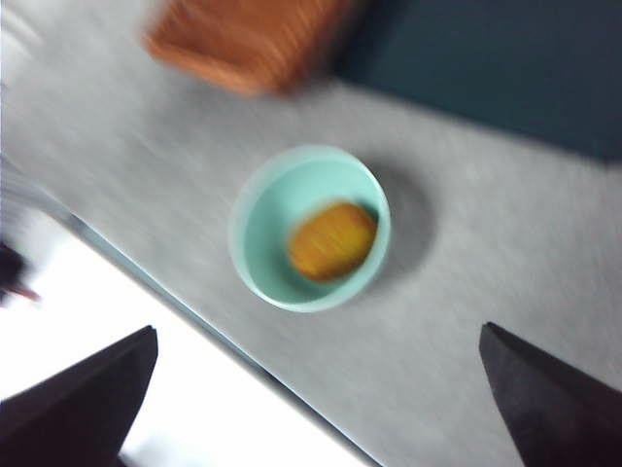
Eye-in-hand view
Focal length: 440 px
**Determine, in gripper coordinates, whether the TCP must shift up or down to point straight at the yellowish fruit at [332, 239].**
It's down.

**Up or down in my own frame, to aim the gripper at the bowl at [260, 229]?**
It's down.

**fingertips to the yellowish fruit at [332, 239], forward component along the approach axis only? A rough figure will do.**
I'd say 18 centimetres.

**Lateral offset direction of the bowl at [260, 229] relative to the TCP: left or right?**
Left!

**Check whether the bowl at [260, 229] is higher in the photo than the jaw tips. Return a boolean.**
True.

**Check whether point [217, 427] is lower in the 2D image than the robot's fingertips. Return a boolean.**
True.

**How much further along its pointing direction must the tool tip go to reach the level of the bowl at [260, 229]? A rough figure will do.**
About 22 centimetres along the axis.

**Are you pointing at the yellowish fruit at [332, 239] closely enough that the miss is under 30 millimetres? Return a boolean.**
false

